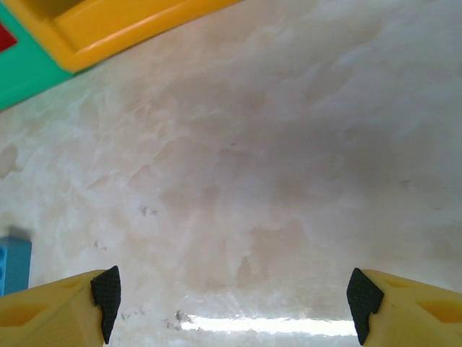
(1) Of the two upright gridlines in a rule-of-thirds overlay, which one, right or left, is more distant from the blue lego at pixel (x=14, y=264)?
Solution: right
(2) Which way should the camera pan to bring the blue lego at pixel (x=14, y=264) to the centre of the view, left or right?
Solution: left
